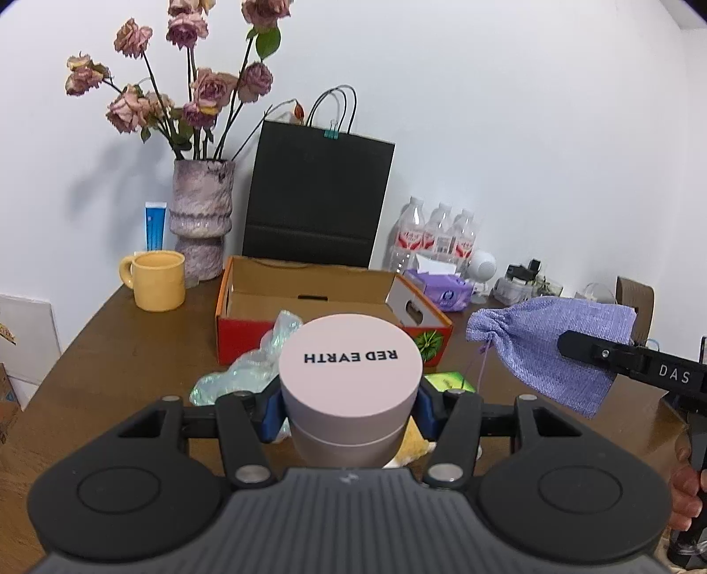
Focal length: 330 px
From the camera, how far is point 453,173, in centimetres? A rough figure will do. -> It's about 75cm away.
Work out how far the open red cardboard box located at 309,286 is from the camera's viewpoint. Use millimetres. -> About 622mm from the camera.
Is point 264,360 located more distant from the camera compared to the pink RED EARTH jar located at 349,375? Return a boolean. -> true
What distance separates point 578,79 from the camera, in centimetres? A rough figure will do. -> Approximately 68cm.
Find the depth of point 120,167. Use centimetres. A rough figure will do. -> About 57cm.
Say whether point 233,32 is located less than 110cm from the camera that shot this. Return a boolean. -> true
